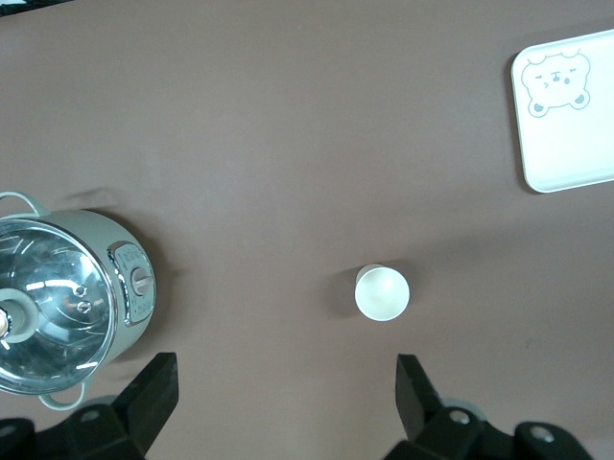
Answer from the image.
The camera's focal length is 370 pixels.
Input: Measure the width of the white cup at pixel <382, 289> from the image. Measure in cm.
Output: 7.4 cm or so.
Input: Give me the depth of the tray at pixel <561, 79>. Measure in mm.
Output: Somewhere near 561 mm.
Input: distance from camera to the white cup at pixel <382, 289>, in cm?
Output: Somewhere near 52.4 cm.
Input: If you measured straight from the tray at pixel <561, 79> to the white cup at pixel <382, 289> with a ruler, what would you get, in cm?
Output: My estimate is 42.4 cm.
